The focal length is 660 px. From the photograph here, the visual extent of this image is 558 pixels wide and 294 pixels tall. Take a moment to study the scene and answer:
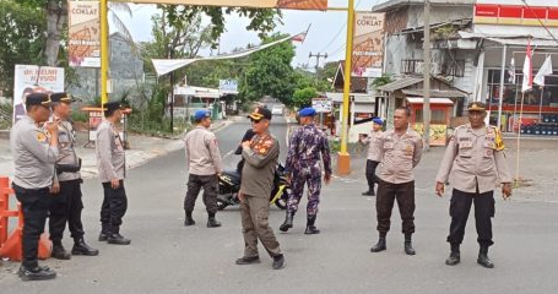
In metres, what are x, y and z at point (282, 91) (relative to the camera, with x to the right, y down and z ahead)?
(0.37, -5.57, 65.76)

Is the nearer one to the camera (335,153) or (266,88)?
(335,153)

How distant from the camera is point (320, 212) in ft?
33.6

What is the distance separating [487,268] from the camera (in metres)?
6.66

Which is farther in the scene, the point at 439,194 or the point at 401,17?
the point at 401,17

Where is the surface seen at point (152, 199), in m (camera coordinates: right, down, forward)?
(-2.26, 0.93, 11.70)

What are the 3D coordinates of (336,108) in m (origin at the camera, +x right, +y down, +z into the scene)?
(3.08, -2.06, 35.14)

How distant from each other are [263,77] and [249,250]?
193 ft

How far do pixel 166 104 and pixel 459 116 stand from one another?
1569 centimetres

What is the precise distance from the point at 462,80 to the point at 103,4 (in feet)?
49.6

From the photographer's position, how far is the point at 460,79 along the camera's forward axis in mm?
25566

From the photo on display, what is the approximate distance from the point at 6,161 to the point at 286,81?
163 feet

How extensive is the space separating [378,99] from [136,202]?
733 inches

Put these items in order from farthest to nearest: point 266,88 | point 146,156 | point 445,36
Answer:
point 266,88 → point 445,36 → point 146,156

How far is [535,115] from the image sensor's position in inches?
996

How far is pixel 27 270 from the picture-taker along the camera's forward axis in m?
5.87

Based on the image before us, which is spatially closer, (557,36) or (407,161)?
(407,161)

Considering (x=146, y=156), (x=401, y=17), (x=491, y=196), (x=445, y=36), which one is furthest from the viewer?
(x=401, y=17)

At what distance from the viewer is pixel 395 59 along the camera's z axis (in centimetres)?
3378

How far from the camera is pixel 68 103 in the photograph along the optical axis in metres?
6.73

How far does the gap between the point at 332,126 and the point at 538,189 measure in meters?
18.0

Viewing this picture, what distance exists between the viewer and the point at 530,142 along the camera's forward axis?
23367mm

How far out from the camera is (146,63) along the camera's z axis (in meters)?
35.4
